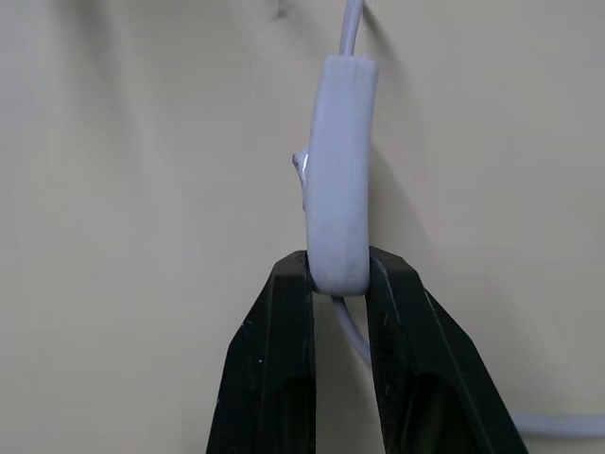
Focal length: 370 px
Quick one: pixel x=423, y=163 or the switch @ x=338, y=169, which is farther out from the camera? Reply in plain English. Comparing the switch @ x=338, y=169 with pixel x=423, y=163, the object at greater depth is pixel x=423, y=163.
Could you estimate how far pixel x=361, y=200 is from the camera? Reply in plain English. From where the picture was taken, pixel x=361, y=200 is about 83mm away.
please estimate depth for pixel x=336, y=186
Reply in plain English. Measured from the camera, pixel x=336, y=186 is 83mm away.
